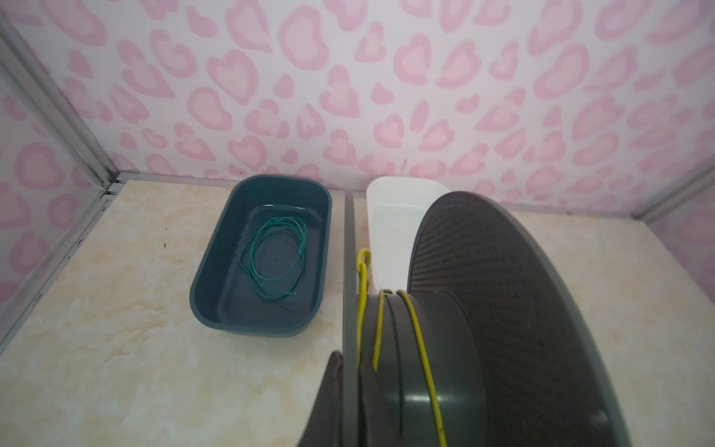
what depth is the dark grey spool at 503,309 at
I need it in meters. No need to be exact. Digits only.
0.09
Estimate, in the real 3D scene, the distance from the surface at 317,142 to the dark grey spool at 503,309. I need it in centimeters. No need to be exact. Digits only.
43
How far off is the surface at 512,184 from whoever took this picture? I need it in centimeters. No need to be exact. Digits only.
54
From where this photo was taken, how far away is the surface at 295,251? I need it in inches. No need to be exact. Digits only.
17
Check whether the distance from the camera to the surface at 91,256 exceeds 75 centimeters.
No.
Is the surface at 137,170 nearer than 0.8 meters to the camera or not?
Yes.
